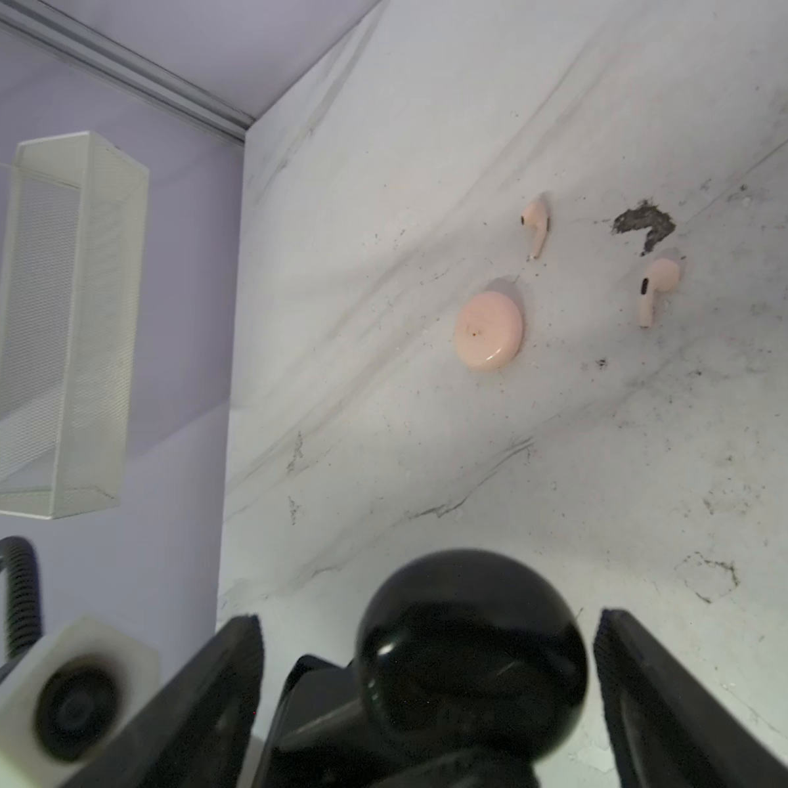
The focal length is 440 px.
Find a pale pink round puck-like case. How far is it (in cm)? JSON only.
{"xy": [488, 330], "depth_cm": 28.2}
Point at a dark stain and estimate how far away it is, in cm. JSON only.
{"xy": [646, 219], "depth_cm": 23.9}
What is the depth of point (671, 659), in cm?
7.7
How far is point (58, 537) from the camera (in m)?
0.497
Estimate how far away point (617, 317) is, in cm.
24.6
